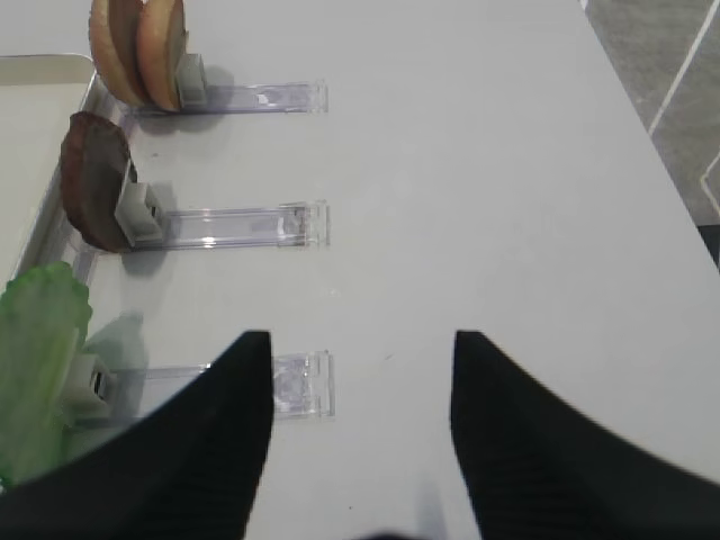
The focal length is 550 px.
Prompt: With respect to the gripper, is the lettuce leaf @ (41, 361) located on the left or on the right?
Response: Left, no doubt.

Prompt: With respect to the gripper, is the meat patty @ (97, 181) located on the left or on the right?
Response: Left, no doubt.

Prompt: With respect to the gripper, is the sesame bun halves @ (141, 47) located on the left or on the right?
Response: Left, no doubt.

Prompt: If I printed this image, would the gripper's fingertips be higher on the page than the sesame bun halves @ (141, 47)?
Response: No.

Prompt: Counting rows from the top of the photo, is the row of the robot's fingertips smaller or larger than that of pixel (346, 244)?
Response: The row number is larger for the robot's fingertips.

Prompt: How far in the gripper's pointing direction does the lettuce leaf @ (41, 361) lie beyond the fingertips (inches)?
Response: Something like 5.2 in.

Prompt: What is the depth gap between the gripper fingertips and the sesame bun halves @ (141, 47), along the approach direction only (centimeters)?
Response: That'd be 33.9 cm.

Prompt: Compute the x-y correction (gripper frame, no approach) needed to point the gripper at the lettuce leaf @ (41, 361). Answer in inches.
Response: It's 6.2 in left and 3.3 in down.

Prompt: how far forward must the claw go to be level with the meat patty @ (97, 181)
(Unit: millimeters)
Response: 231 mm along the approach axis.

